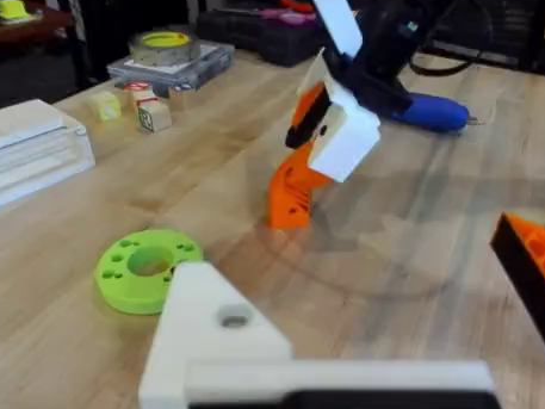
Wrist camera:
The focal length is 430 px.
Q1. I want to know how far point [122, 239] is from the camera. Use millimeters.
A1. 398 millimeters, roughly.

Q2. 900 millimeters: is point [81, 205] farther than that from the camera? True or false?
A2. false

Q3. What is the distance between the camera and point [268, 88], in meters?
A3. The camera is 0.734 meters from point [268, 88].

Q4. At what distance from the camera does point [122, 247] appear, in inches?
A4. It's roughly 15.5 inches from the lens.

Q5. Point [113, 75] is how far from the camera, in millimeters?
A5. Roughly 718 millimeters from the viewpoint.

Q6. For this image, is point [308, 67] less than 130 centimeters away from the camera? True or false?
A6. true

